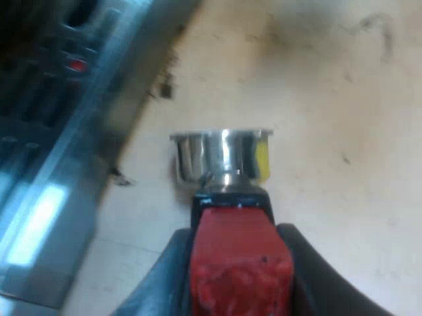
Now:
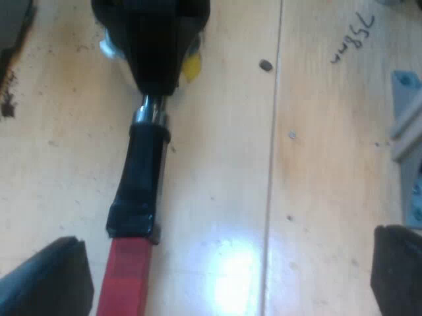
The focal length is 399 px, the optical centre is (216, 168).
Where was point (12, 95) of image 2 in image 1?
[171, 76]
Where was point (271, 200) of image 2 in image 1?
out of view
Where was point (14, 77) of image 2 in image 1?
[176, 57]
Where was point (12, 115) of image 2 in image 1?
[170, 96]
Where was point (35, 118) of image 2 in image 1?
[196, 105]
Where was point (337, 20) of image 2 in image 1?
out of view
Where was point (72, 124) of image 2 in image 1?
[234, 117]
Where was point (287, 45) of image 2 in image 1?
out of view
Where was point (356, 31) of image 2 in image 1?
out of view
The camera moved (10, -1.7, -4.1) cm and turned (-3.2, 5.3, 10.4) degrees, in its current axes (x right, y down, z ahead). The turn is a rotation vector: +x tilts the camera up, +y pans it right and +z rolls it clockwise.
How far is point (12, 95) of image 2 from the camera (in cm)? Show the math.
In image 1: (171, 76)
Lens distortion: small
Corrected for the turn = (171, 76) rotated by (3.2, -5.3, -10.4) degrees = (114, 64)
Parallax in x = 114 − 12 = 102 px
Pixels from centre = 114 − 216 = -102 px
Depth = (focal length × move right − pixels from centre × move ahead) / parallax = (399 × 10 − (-102) × (-4.1)) / 102 = (3990 − 418.2) / 102 = 3571.8 / 102 = 35.0 cm
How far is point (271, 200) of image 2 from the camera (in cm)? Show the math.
In image 1: out of view, so can't triangulate
Depth by eye ≈ 31.6 cm
